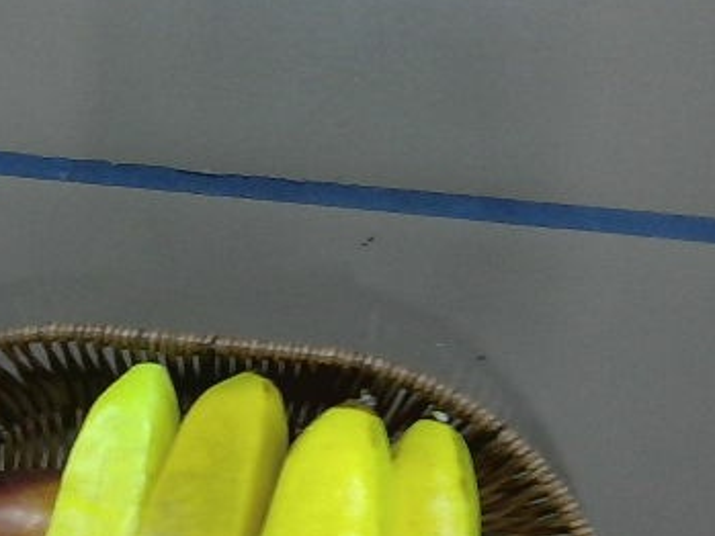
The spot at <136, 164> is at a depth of 38.7 cm.
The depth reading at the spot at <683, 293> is 39.6 cm.
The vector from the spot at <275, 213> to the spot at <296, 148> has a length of 2.9 cm.
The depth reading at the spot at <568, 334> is 39.3 cm.
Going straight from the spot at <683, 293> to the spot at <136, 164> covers 22.7 cm.
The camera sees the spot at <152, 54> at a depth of 38.9 cm.
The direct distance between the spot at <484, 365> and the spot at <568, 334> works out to 3.6 cm.
